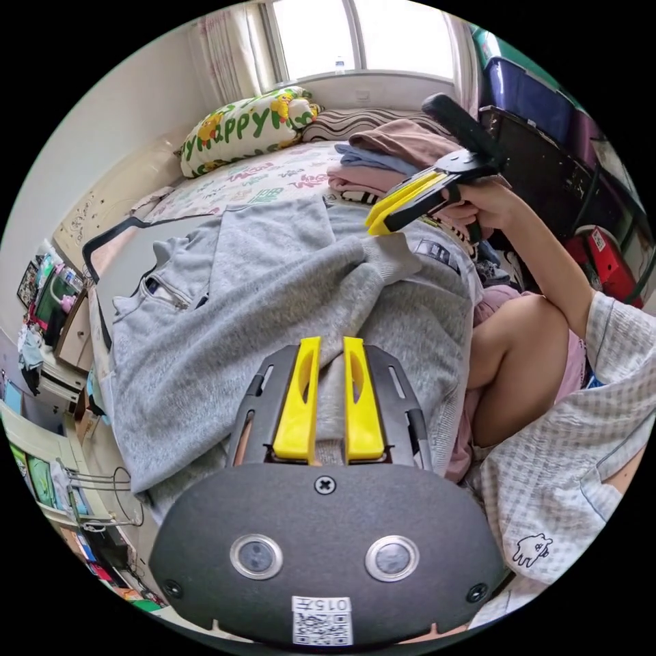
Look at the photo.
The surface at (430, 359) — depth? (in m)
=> 0.21 m
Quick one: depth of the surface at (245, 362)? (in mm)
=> 226 mm
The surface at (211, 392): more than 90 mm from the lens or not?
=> yes
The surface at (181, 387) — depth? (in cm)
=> 21 cm
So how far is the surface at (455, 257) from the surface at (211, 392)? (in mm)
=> 475 mm
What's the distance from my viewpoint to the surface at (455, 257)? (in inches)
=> 13 in
